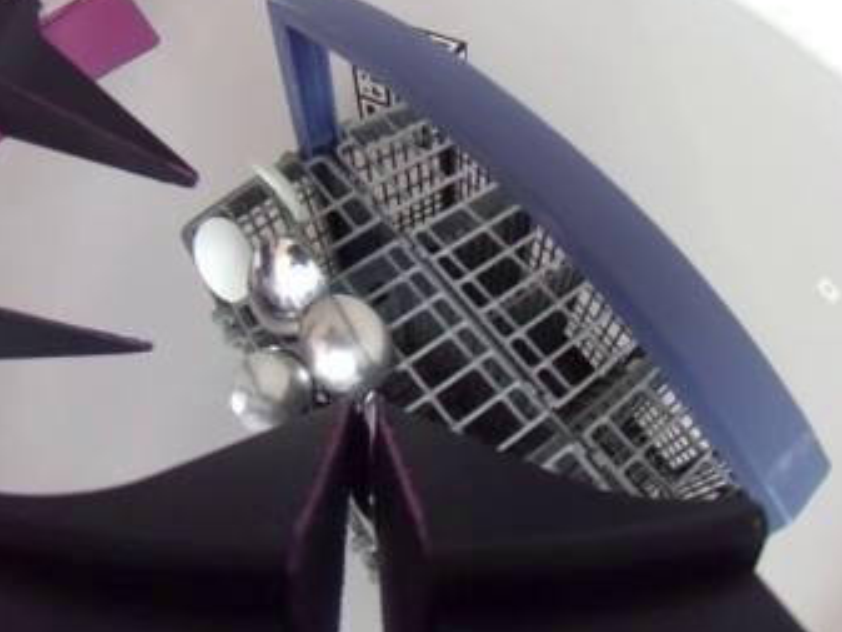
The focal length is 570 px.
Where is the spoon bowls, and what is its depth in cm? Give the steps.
Pixel: (313, 335)
Edge pixels: (308, 364), (384, 319)
Size in the image = √((384 - 308)² + (364 - 319)²) = 88 px
Actual size ≈ 2.8 cm
Distance from the camera = focal length × actual size / size in the image = 570 × 2.8 / 88 = 18.1 cm
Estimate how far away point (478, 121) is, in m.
0.116
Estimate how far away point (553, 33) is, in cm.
47.6
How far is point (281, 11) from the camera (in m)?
0.173
